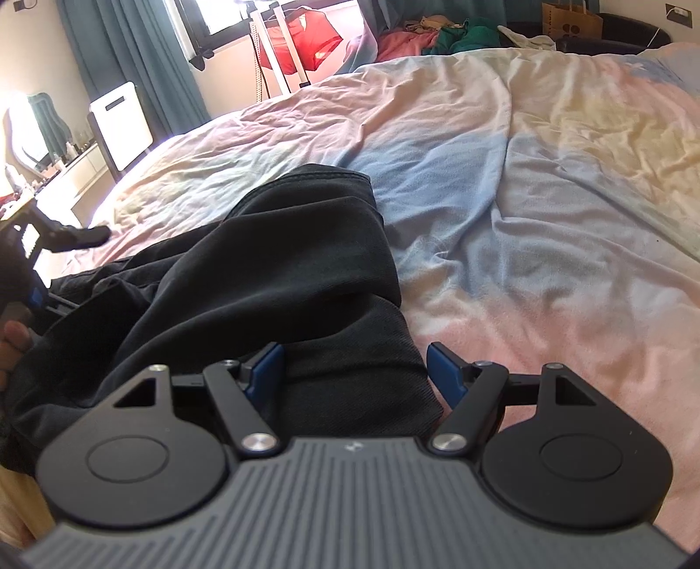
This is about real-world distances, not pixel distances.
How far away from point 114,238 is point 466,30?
1.380m

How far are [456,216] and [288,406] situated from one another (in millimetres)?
203

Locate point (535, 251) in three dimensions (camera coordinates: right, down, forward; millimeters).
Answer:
(129, -14, 210)

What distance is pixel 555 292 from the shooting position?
185 mm

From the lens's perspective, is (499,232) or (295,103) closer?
(499,232)

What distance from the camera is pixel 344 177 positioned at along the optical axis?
0.886 ft

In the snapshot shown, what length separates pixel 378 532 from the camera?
0.036 metres

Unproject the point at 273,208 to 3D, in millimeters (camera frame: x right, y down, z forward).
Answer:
(-63, -48, 241)

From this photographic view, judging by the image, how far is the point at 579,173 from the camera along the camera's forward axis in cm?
26.5

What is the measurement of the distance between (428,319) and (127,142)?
157.9 centimetres

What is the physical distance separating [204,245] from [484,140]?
0.321 m

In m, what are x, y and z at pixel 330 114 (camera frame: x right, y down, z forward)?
(-0.046, -0.273, 0.521)

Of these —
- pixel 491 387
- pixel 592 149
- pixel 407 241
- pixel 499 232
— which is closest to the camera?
pixel 491 387

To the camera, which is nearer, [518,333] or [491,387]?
[491,387]

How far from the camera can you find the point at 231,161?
49.8 cm

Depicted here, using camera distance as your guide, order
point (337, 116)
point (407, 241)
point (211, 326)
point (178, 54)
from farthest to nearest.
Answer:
point (178, 54) → point (337, 116) → point (407, 241) → point (211, 326)

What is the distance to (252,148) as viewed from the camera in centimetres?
51.2

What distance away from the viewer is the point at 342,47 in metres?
1.211

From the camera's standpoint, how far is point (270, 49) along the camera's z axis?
997 mm

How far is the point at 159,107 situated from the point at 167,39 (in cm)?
43.2

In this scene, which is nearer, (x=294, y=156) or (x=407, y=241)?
(x=407, y=241)

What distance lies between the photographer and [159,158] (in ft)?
1.973

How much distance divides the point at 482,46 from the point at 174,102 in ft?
5.349
